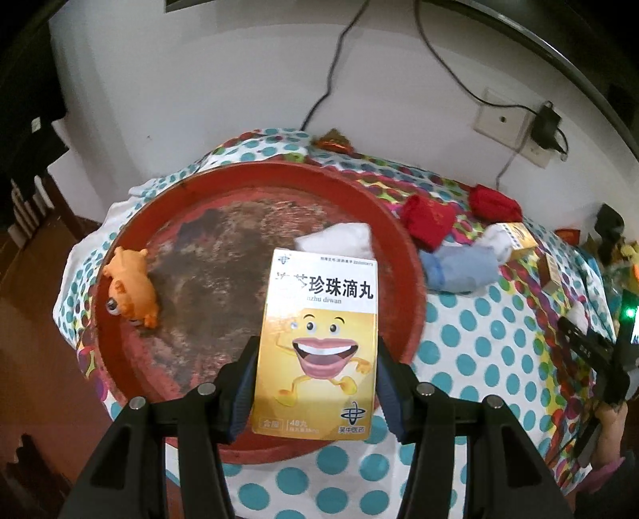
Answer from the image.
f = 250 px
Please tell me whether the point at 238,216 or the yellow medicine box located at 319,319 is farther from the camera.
The more distant is the point at 238,216.
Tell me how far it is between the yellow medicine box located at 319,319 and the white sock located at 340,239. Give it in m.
That's roughly 0.115 metres.
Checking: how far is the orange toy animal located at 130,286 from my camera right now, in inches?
About 6.4 inches.
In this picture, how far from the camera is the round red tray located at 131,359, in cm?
17.0 centimetres from the camera.
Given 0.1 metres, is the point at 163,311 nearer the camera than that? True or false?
false
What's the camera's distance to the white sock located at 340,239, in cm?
Maybe 20.5 centimetres.
